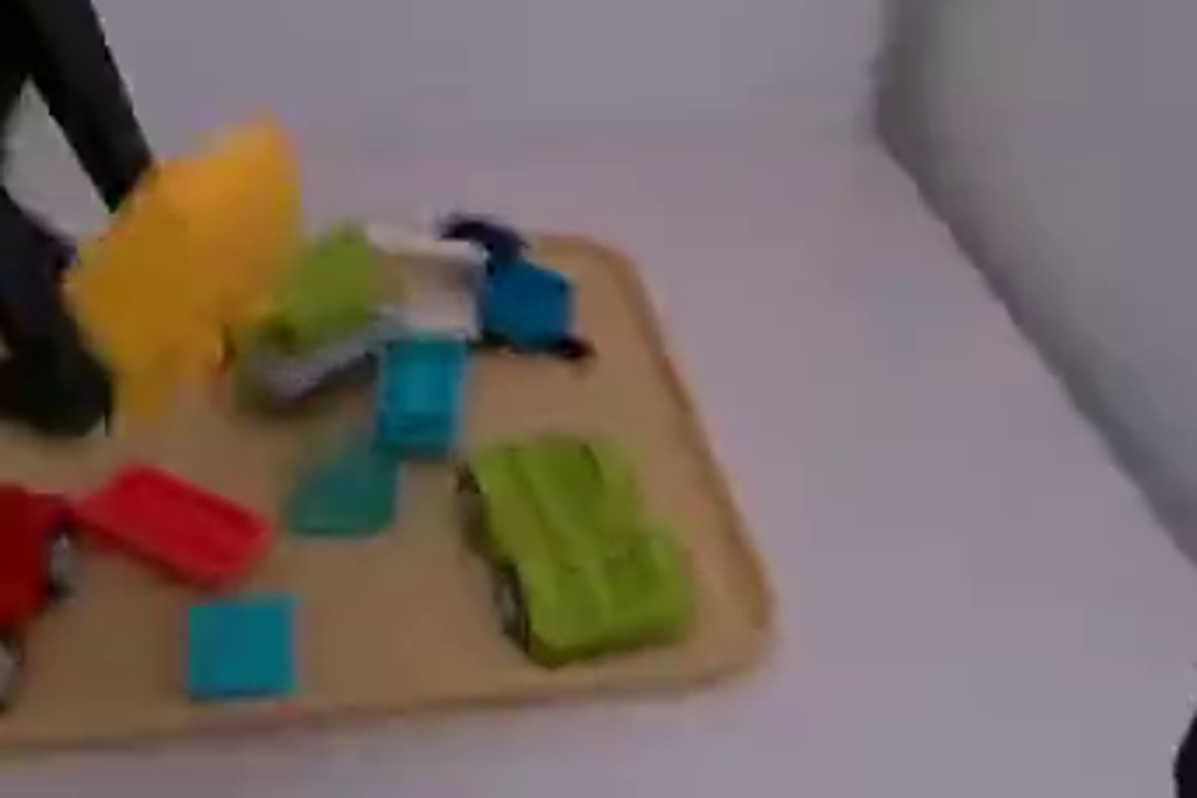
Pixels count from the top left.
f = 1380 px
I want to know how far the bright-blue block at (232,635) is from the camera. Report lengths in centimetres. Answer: The bright-blue block at (232,635) sits about 42.6 centimetres away.
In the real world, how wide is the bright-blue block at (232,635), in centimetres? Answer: Just about 3.2 centimetres.
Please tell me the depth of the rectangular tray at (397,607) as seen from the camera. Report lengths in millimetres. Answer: About 468 millimetres.
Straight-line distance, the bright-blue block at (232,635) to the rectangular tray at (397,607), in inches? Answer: They're about 2.5 inches apart.
